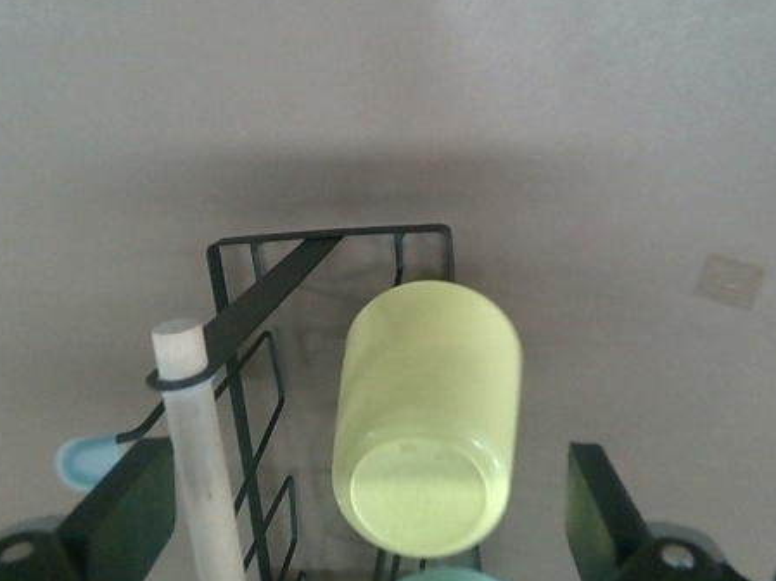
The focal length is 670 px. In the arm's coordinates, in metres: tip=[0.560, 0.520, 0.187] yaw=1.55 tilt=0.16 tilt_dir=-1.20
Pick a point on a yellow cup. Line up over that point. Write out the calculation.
Yellow cup: pixel (429, 383)
Where the gripper would land: (396, 406)
Error right in the image ≈ 0.008 m
Error up in the image ≈ 0.002 m
Image right, in the arm's axes = (cos(yaw), sin(yaw)) = (cos(1.55), sin(1.55)) = (0.021, 1.000)
Image up, in the arm's axes = (-sin(yaw), cos(yaw)) = (-1.000, 0.021)
Move = error right × image right + error up × image up = 0.008 × (0.021, 1.000) + 0.002 × (-1.000, 0.021) = (-0.002, 0.008) m
Goal = tip + move = (0.560, 0.520) + (-0.002, 0.008) = (0.558, 0.528) m
Distance to move = √((-0.002)² + 0.008²) = 0.008 m
Lined up already (within 0.02 m)? 0.008 < 0.02, so yes
